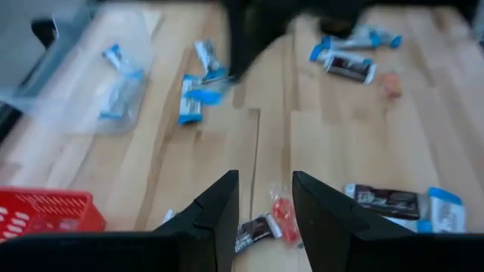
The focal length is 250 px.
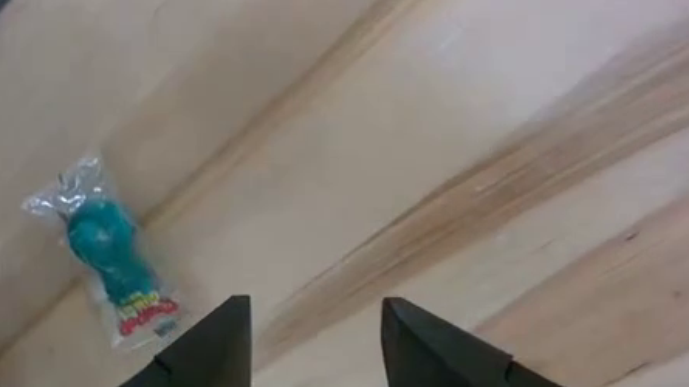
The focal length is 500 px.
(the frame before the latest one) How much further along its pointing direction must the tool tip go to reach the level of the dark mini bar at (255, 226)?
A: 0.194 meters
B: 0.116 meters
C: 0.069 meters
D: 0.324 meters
B: 0.116 meters

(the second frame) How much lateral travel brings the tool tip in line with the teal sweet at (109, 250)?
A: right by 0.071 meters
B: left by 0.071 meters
B: left by 0.071 meters

